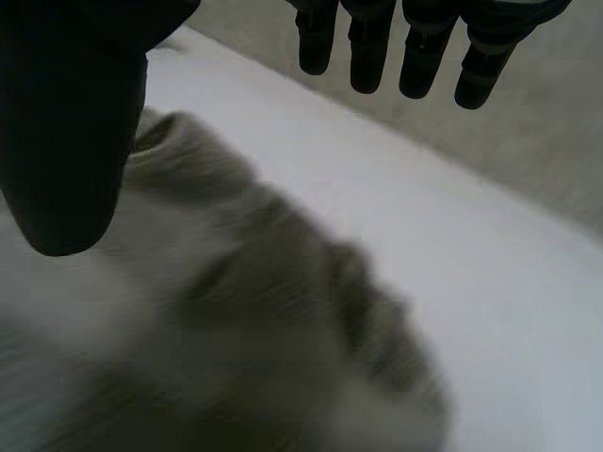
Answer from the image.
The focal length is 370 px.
**Question:** Range to the spot at (481, 300)?
**Answer:** about 35.2 centimetres

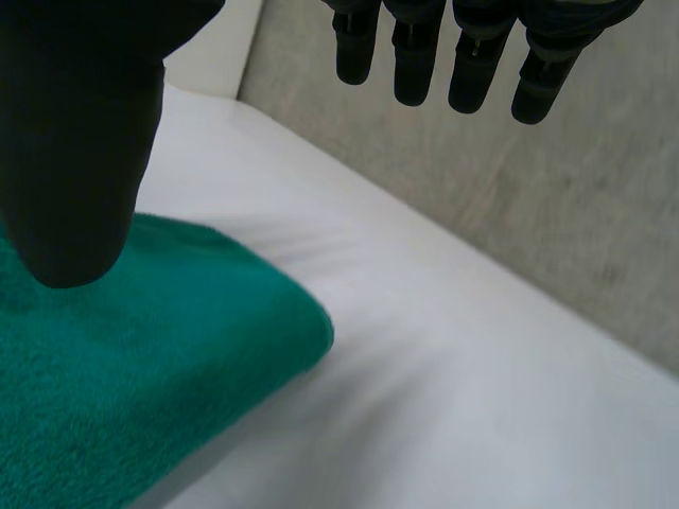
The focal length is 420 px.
**Question:** Range to the spot at (263, 403)?
**Answer:** about 24.5 centimetres

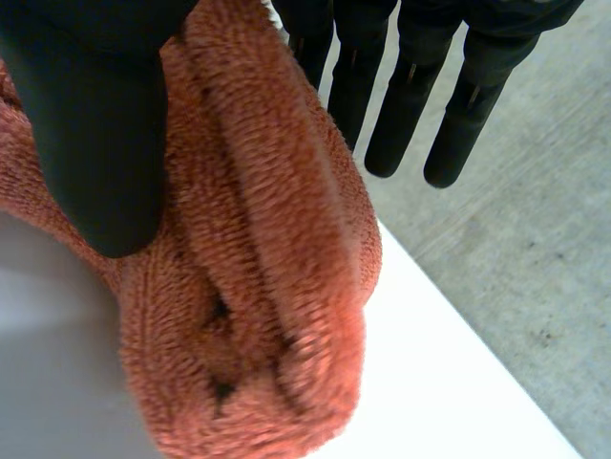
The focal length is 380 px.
**Question:** Range to the spot at (550, 307)?
**Answer:** about 54.4 centimetres

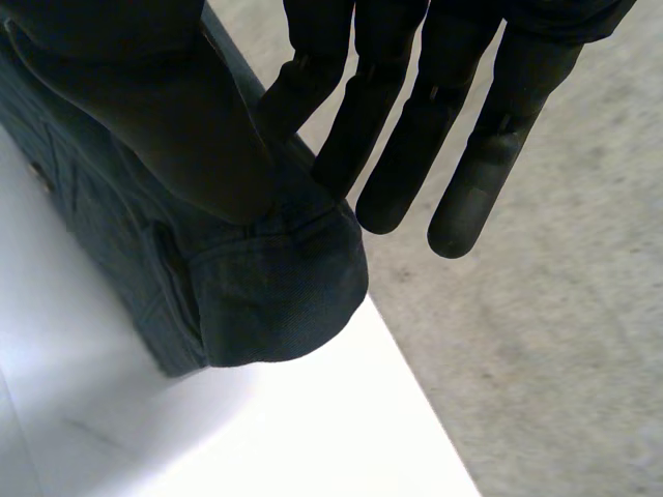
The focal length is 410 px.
**Question:** Range to the spot at (428, 377)?
**Answer:** about 67.7 centimetres

